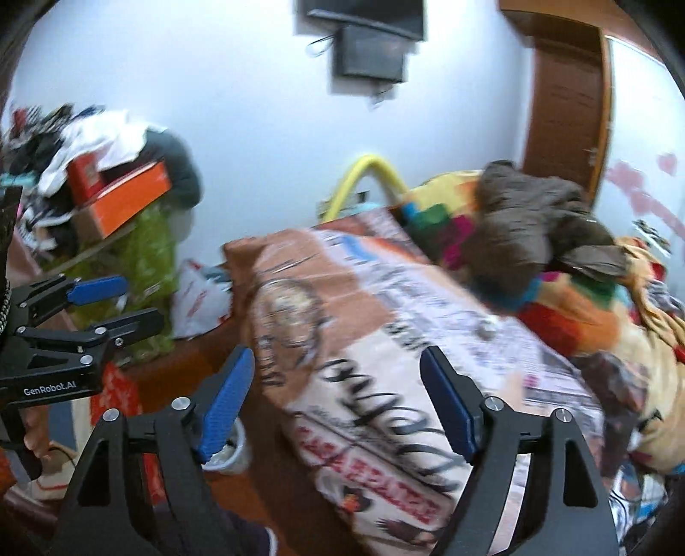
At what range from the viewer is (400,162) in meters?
1.480

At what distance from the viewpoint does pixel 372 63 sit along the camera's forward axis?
936mm

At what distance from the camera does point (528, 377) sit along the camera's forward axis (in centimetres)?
34.2

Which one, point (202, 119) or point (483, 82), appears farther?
point (483, 82)

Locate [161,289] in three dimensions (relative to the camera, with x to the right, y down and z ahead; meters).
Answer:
(-0.537, 0.021, 0.694)

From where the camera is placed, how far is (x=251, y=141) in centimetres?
101.4

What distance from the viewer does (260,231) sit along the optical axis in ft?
4.269

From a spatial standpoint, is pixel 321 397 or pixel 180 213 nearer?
pixel 321 397

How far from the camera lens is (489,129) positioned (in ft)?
5.595

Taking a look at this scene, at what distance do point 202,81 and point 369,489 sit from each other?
1335mm

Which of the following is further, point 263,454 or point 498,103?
point 498,103

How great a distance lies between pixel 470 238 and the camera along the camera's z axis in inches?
20.70

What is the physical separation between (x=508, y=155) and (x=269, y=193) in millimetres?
2451

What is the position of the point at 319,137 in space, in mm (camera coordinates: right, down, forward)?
(-72, -717, 1159)

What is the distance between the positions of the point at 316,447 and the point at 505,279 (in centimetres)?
46.7

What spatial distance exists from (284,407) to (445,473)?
0.277 meters

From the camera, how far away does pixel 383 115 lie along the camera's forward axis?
123.3 cm

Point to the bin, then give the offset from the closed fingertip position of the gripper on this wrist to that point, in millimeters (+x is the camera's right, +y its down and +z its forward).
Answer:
(236, 453), offset (-235, 373, 375)
